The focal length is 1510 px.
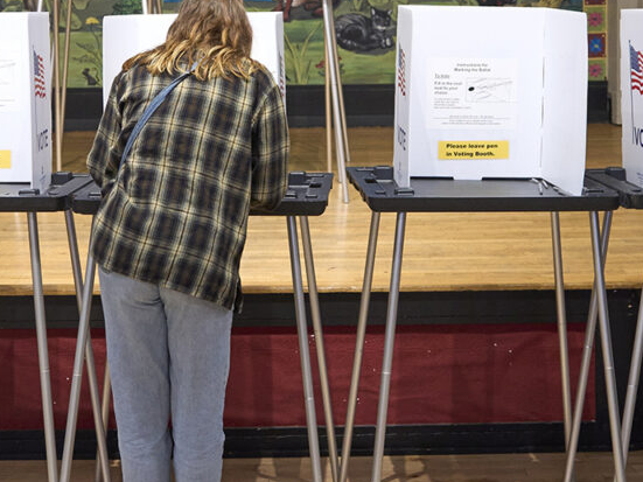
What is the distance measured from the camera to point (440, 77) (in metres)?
3.25

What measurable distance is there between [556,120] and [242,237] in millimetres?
776

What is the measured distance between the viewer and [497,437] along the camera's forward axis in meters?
4.07

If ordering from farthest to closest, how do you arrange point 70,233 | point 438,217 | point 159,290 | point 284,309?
point 438,217 > point 284,309 > point 70,233 > point 159,290

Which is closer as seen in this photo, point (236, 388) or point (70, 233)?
point (70, 233)

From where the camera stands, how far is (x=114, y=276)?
2.88 meters

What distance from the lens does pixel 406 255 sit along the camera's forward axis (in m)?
4.47

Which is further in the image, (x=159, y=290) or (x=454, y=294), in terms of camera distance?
(x=454, y=294)

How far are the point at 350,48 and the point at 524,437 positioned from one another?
445cm

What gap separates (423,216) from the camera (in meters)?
5.40

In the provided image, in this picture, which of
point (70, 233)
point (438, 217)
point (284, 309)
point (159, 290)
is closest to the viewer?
point (159, 290)

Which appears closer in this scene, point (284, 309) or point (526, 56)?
point (526, 56)

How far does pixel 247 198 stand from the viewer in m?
2.94

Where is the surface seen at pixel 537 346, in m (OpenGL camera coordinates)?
(0.57, -0.28, -4.06)

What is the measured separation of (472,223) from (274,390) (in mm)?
1448

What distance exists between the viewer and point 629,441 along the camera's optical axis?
12.8 ft

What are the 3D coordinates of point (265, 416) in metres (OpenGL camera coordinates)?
(-0.15, -0.46, -4.03)

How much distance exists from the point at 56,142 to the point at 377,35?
2714 mm

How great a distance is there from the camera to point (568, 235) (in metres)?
5.02

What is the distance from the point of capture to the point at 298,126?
8.23 metres

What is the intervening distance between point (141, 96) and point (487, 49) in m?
0.81

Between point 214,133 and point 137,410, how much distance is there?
1.86 ft

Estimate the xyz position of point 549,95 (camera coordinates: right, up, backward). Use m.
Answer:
(0.49, 0.31, -3.28)
